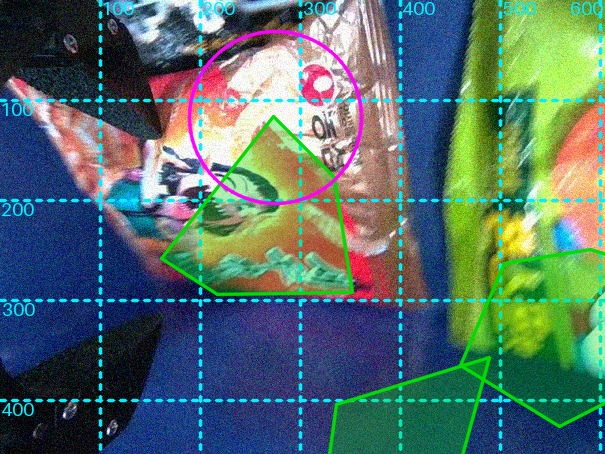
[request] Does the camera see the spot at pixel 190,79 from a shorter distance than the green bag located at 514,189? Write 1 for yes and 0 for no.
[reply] 0
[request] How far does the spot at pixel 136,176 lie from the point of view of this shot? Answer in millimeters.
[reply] 203 mm
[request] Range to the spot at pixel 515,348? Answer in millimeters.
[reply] 164 mm
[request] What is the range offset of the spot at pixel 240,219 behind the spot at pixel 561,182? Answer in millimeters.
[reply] 70 mm
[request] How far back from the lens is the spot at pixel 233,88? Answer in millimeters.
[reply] 160 mm
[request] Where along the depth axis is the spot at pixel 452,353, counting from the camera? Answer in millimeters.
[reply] 188 mm
